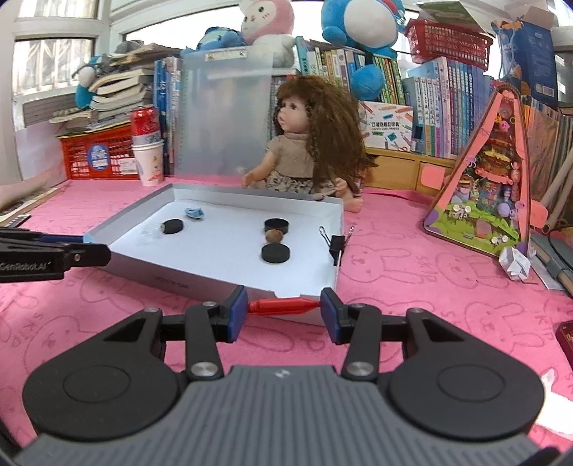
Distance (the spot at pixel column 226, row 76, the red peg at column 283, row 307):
0.547 metres
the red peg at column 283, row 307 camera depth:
0.144 metres
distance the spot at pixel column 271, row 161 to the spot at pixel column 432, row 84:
0.379 metres
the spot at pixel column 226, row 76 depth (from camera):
0.517 metres
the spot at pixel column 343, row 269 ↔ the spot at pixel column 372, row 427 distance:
0.264 metres
